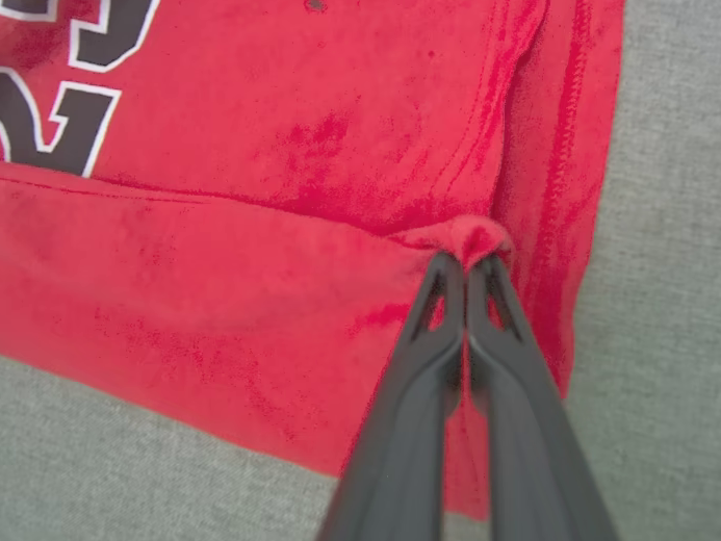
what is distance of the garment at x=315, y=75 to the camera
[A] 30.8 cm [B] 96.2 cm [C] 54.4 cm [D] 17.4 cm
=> D
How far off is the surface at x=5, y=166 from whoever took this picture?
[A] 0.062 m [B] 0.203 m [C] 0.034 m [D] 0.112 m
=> B
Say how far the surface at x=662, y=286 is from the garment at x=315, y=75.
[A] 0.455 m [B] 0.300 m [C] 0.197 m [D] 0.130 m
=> D
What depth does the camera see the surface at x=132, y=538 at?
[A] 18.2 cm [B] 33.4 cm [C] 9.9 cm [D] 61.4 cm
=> A
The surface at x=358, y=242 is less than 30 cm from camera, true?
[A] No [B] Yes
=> B
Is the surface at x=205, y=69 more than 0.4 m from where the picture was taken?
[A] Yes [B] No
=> B
